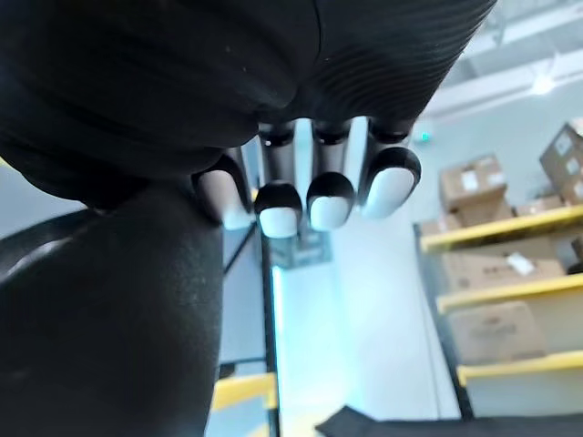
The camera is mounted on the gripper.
From where the picture was taken, the housing near 110,309 is about 57 mm away.
Point 251,110 and point 283,188 differ in depth, and the closer of them is point 251,110.
The scene depth at point 209,199 is 95 mm.
